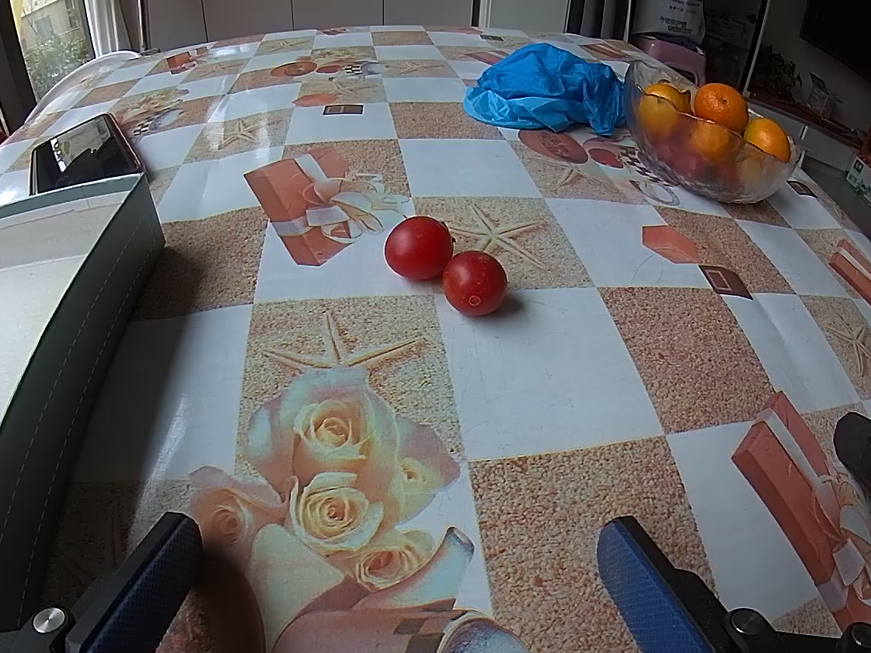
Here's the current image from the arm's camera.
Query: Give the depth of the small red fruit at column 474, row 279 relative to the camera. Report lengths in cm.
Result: The small red fruit at column 474, row 279 sits 14.9 centimeters from the camera.
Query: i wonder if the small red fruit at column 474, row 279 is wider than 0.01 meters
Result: yep
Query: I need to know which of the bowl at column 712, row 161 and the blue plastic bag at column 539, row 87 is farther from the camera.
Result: Between the bowl at column 712, row 161 and the blue plastic bag at column 539, row 87, the more distant from the lens is the blue plastic bag.
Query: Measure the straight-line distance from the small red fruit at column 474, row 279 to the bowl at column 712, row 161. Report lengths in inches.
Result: The direct distance between the small red fruit at column 474, row 279 and the bowl at column 712, row 161 works out to 7.2 inches.
